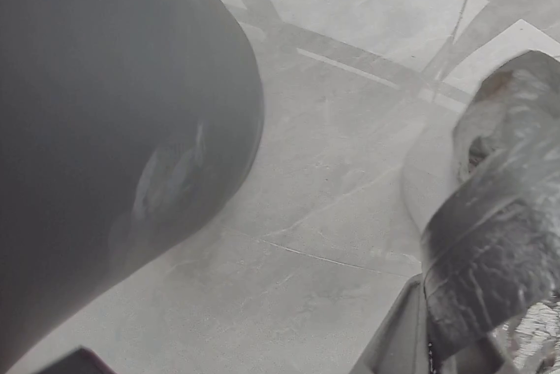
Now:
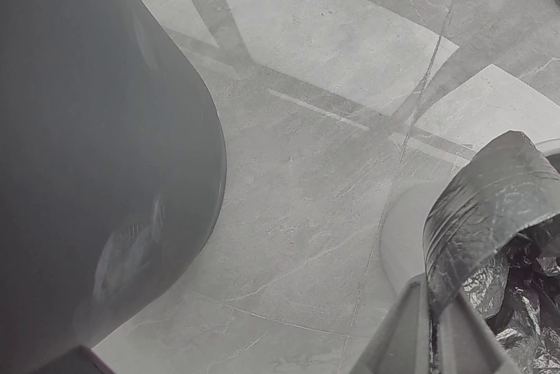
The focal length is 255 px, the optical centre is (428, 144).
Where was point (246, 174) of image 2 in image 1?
[283, 114]
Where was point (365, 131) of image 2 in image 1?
[398, 72]
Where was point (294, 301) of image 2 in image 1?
[327, 236]
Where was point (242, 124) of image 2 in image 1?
[279, 67]
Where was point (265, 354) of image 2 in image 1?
[298, 289]
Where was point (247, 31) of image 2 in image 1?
out of view
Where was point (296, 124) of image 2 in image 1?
[331, 65]
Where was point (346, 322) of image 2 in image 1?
[376, 257]
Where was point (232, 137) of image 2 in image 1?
[268, 79]
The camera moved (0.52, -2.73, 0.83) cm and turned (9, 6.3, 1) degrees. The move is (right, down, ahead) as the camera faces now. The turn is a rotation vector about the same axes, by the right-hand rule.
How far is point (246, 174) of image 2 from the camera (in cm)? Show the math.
Same point in image 1: (283, 114)
Lens distortion: too large to triangulate
Estimated depth ~ 28.2 cm
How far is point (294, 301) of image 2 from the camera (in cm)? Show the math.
Same point in image 1: (327, 236)
Lens distortion: too large to triangulate
Estimated depth ~ 27.6 cm
